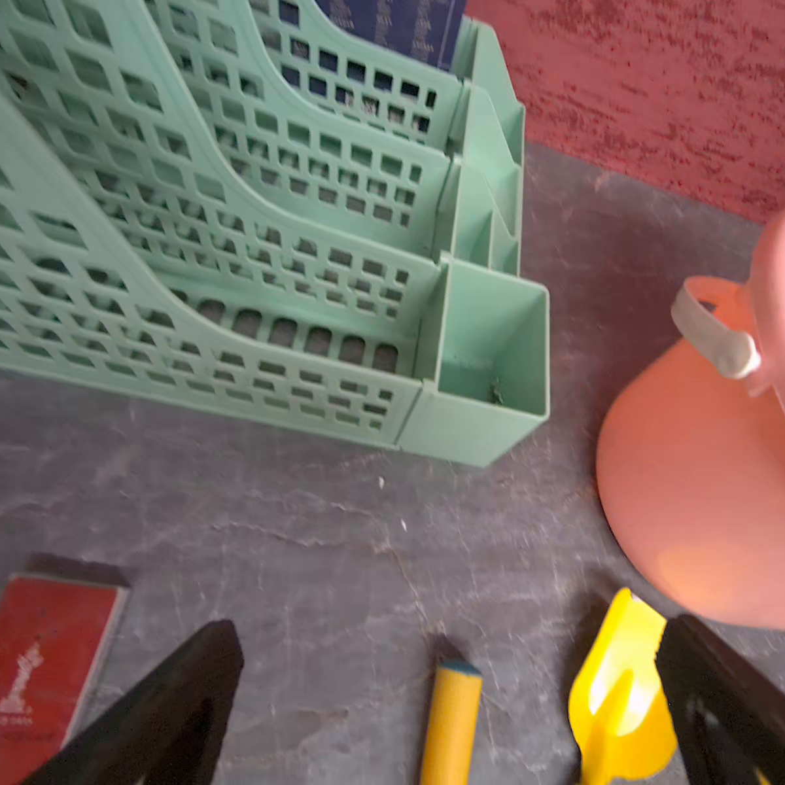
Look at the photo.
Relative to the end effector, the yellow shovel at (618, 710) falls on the right.
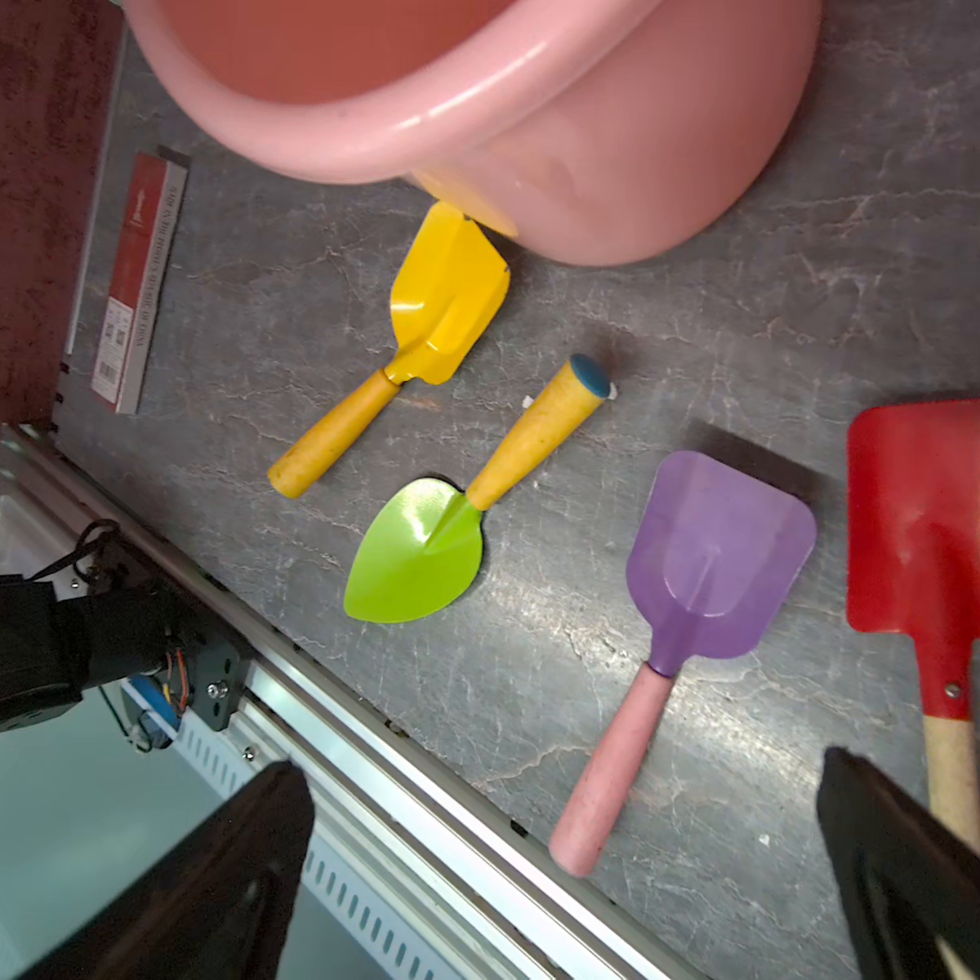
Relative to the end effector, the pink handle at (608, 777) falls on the right.
